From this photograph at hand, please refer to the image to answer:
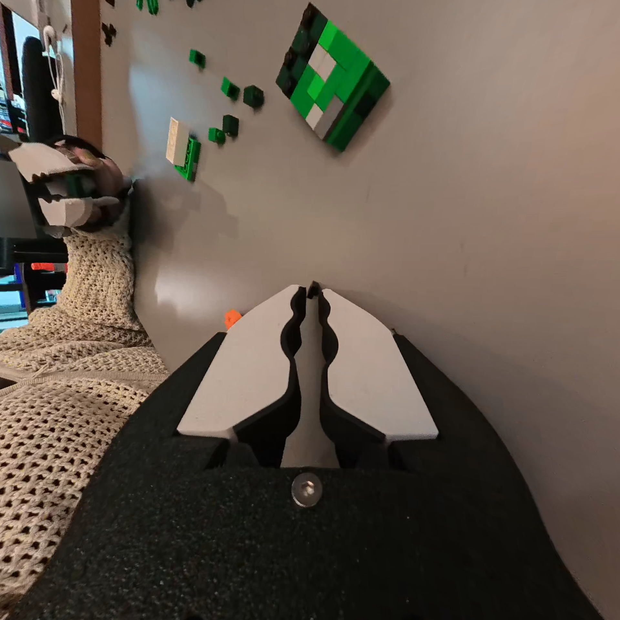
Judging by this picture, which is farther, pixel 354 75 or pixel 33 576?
pixel 33 576

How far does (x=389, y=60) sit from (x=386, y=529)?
158mm

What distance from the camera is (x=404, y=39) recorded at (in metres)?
0.105

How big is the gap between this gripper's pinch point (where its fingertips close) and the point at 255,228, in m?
0.073

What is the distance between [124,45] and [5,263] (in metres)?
0.505

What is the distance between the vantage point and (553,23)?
0.253 ft

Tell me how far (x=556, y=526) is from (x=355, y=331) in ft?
0.312

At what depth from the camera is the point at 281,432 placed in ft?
0.237

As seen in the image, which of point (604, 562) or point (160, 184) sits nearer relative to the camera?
point (604, 562)

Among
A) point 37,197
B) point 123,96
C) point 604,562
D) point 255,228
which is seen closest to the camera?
point 604,562

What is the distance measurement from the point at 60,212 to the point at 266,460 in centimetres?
28.9

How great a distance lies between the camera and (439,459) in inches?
2.29

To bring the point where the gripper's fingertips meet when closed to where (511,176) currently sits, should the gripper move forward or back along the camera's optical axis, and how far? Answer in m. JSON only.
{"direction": "back", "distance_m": 0.056}

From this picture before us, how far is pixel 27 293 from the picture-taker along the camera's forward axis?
108.34 inches

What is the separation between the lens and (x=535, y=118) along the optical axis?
8.2cm

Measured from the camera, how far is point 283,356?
0.276ft

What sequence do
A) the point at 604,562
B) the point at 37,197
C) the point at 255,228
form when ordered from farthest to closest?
the point at 37,197
the point at 255,228
the point at 604,562

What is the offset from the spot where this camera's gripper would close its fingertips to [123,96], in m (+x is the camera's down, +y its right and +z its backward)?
(-0.264, -0.239, -0.190)

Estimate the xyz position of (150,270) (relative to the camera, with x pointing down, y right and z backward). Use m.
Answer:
(-0.051, -0.207, -0.338)

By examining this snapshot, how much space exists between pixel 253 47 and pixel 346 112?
4.24 inches

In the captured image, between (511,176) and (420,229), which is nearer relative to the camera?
(511,176)

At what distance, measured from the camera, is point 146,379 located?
0.320 meters

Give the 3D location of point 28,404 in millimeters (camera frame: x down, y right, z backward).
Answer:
(90, -266, -247)

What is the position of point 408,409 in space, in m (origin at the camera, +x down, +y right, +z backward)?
(0.026, 0.026, -0.069)

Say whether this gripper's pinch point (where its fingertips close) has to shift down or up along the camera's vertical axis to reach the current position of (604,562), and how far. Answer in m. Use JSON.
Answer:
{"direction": "down", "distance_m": 0.089}

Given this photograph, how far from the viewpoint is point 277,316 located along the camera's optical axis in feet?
0.338

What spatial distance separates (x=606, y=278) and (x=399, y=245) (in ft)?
0.211
